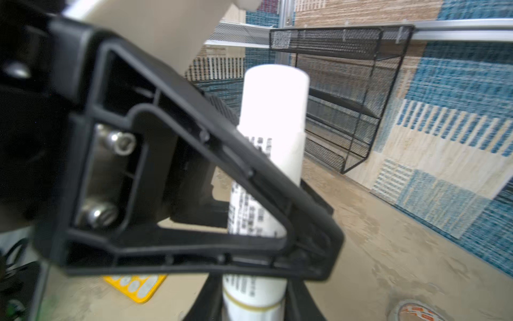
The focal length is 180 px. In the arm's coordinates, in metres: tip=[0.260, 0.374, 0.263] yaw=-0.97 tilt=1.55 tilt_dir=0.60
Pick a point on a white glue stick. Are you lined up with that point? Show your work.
White glue stick: pixel (273, 111)
Going straight down, the gripper lands at: (251, 261)
Offset right in the image ≈ 0.004 m
Offset up in the image ≈ 0.001 m
Image right, in the arm's axes = (cos(yaw), sin(yaw)) = (cos(-0.97), sin(-0.97)) = (0.565, -0.825)
Image up, in the arm's axes = (-sin(yaw), cos(yaw)) = (0.825, 0.565)
Move = offset right × image right + offset up × image up = 0.004 × (0.565, -0.825) + 0.001 × (0.825, 0.565) = (0.003, -0.003) m
New position = tip + move = (0.260, 0.374) + (0.003, -0.003) = (0.263, 0.371) m
Length of the move = √(0.003² + (-0.003)²) = 0.004 m
Lined up (within 0.02 m)? 0.004 < 0.02, so yes
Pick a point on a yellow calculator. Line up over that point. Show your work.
Yellow calculator: pixel (135, 286)
Going straight down, the gripper lands at: (251, 261)
Offset right in the image ≈ -0.178 m
Offset up in the image ≈ 0.110 m (measured parallel to the ground, though from here the point appears below the landing spot)
Image right, in the arm's axes = (cos(yaw), sin(yaw)) = (cos(-0.97), sin(-0.97)) = (0.565, -0.825)
Image up, in the arm's axes = (-sin(yaw), cos(yaw)) = (0.825, 0.565)
Move = offset right × image right + offset up × image up = -0.178 × (0.565, -0.825) + 0.110 × (0.825, 0.565) = (-0.010, 0.209) m
New position = tip + move = (0.260, 0.374) + (-0.010, 0.209) = (0.250, 0.583) m
Length of the move = √((-0.010)² + 0.209²) = 0.209 m
Lined up before the move (within 0.02 m)? 0.209 ≥ 0.02, so no
